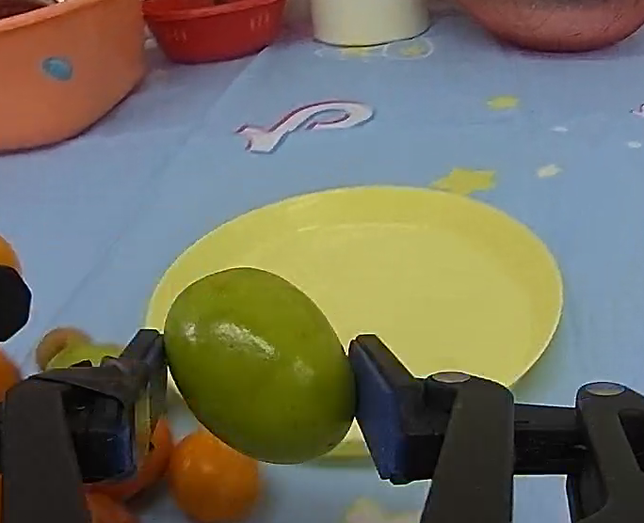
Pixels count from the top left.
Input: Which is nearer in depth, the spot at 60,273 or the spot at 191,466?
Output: The spot at 191,466, I think.
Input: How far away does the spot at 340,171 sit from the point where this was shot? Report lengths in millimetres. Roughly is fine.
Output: It's roughly 449 millimetres from the lens.
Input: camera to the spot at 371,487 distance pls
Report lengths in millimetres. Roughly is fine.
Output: Its depth is about 239 millimetres.
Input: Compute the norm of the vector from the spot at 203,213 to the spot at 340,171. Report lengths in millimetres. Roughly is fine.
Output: Roughly 92 millimetres.
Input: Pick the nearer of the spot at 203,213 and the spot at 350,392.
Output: It's the spot at 350,392.
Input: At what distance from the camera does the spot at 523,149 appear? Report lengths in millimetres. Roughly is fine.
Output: The depth is 446 millimetres.
